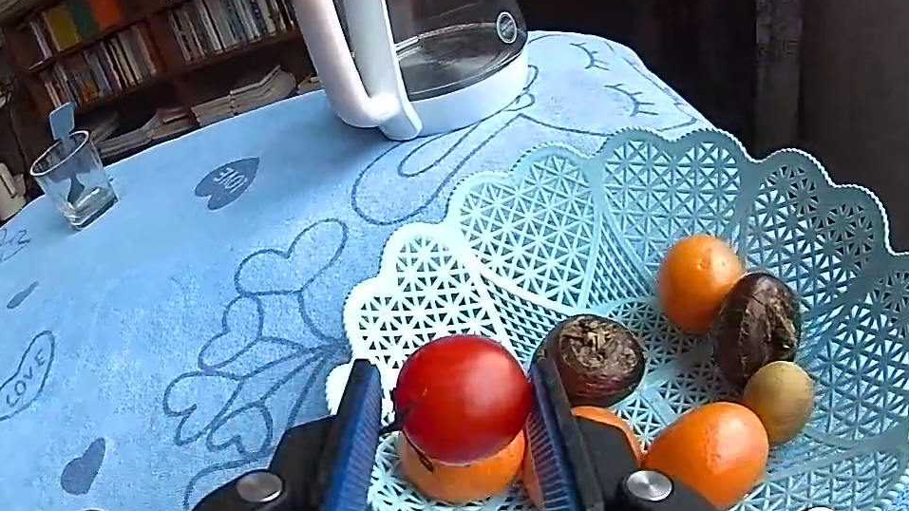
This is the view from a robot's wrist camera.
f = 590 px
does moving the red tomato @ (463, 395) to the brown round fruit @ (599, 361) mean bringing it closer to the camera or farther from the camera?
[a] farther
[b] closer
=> [a]
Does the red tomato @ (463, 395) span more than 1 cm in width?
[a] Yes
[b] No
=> [a]
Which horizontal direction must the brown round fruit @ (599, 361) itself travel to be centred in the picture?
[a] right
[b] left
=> [b]
